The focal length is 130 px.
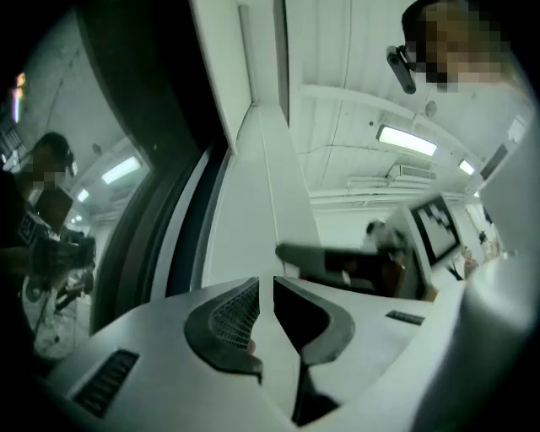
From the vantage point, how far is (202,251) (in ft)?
0.764

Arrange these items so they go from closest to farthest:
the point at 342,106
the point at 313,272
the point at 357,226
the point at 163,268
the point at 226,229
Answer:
1. the point at 313,272
2. the point at 163,268
3. the point at 226,229
4. the point at 342,106
5. the point at 357,226

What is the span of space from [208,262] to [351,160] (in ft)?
7.391

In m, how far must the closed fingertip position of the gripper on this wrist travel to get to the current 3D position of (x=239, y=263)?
0.149

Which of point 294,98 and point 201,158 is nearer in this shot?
point 201,158

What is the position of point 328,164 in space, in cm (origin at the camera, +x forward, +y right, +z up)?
(181.8, 91.3, 79.3)

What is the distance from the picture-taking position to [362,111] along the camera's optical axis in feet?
3.502

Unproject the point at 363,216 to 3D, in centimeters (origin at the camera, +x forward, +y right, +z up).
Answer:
(217.3, 181.8, -2.0)

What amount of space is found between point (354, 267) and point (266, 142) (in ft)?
1.653

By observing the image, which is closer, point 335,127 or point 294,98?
point 294,98

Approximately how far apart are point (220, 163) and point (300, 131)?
143.1cm

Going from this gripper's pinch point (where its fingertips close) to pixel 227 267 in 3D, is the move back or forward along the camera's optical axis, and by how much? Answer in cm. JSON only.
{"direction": "forward", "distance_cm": 12.3}

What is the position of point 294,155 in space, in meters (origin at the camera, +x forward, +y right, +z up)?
(0.393, 0.081, 0.197)

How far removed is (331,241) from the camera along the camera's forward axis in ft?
6.831

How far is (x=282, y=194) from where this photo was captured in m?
0.312

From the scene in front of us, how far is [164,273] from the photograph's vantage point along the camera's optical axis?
0.548 feet

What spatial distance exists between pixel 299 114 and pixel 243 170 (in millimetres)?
1110

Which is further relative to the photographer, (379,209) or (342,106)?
(379,209)

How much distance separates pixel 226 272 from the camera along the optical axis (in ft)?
0.748

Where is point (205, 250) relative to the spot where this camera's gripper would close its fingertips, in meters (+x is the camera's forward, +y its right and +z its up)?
(0.132, -0.142, -0.019)

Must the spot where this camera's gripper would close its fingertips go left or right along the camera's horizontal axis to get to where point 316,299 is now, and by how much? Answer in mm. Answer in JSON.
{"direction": "right", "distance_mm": 20}

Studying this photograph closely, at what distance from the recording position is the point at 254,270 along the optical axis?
0.227 meters

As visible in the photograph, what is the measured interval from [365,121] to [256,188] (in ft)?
6.125

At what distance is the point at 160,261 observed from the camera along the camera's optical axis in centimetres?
16.3

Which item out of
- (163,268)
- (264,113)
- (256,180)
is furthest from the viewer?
(264,113)

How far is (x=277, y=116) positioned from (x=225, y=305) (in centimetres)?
83.4

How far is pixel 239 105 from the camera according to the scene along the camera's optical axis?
0.471 metres
